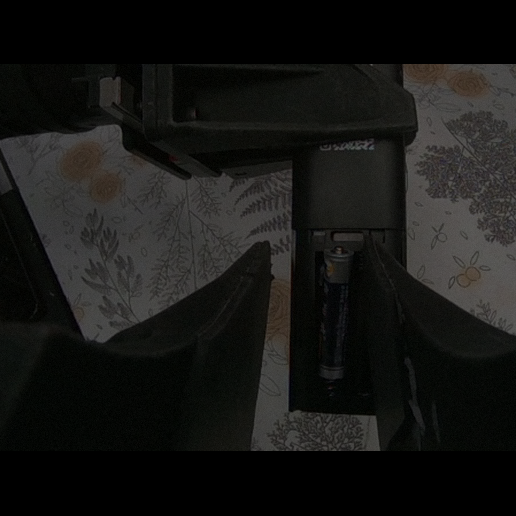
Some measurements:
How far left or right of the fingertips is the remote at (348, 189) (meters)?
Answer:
0.011 meters to the right
